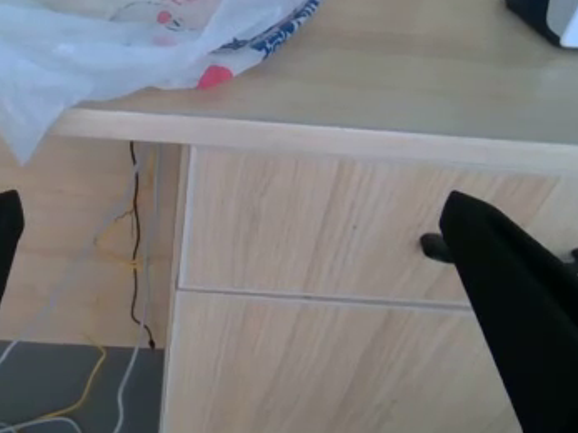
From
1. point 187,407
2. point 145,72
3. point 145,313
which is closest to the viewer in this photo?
point 145,72

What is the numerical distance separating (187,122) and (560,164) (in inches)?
8.80

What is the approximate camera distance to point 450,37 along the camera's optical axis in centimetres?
44.8

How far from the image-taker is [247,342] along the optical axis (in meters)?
0.46

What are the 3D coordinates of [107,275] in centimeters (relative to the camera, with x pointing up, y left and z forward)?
(-11.6, 35.1, 102.8)

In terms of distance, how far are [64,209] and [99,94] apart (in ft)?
2.38

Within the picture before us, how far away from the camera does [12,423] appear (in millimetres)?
1042

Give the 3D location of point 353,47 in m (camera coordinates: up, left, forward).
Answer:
(0.120, -0.045, 0.408)

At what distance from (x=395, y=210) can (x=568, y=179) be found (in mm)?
105

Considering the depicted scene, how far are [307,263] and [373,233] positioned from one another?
0.166 ft

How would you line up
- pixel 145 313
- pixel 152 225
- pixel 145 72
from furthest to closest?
pixel 145 313, pixel 152 225, pixel 145 72

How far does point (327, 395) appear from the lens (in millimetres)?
522

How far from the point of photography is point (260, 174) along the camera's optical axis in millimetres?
338

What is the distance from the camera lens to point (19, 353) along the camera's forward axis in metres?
1.14

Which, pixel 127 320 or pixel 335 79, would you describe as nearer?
pixel 335 79

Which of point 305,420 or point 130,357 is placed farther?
point 130,357

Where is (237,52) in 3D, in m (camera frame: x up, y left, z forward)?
(0.099, 0.032, 0.334)

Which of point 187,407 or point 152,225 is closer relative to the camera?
point 187,407

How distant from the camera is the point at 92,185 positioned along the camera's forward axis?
894 millimetres

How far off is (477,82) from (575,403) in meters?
0.34

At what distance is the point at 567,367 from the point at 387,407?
47.7 cm

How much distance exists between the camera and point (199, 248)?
1.234 feet

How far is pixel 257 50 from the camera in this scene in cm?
34.6
